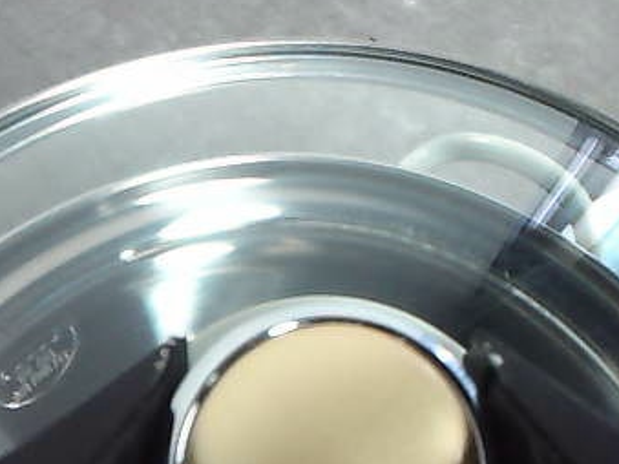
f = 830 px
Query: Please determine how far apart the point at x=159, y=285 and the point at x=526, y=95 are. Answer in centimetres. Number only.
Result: 9.2
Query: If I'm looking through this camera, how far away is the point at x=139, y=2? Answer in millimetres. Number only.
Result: 463
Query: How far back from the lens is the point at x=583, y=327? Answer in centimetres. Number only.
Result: 17.0
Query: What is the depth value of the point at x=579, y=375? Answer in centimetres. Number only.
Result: 16.8
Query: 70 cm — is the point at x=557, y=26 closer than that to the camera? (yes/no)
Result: yes
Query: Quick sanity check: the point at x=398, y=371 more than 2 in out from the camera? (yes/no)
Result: yes
